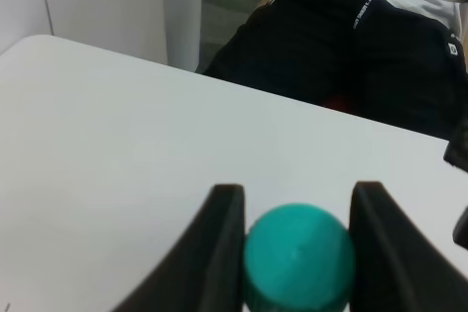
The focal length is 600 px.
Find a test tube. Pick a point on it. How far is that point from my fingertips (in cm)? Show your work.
Where the fingertips would meet: at (298, 225), depth ≈ 12.4 cm
Test tube: at (298, 263), depth ≈ 11.0 cm
Forward = object depth - fingertip depth = 11.0 - 12.4 = -1.4 cm
Right of the fingertips ≈ 0.0 cm
Down from the fingertips ≈ 0.4 cm
Straight-line distance = √(forward² + right² + down²) = √((-1.4)² + 0.0² + 0.4²) = 1.5 cm
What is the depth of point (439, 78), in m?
0.860
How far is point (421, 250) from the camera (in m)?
0.094
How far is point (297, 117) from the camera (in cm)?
64.5
